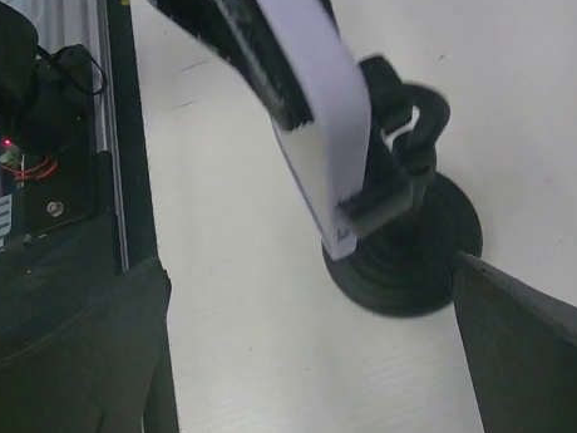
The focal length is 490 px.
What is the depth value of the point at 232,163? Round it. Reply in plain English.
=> In this image, the depth of the point at 232,163 is roughly 42 centimetres.
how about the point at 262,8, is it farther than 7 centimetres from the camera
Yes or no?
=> Yes
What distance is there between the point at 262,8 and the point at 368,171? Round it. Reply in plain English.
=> Between the point at 262,8 and the point at 368,171, the distance is 6 centimetres.
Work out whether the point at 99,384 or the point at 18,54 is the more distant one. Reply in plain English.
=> Of the point at 99,384 and the point at 18,54, the one farther from the camera is the point at 18,54.
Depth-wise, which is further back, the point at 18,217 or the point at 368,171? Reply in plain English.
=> Between the point at 18,217 and the point at 368,171, the greater distance from the camera belongs to the point at 18,217.
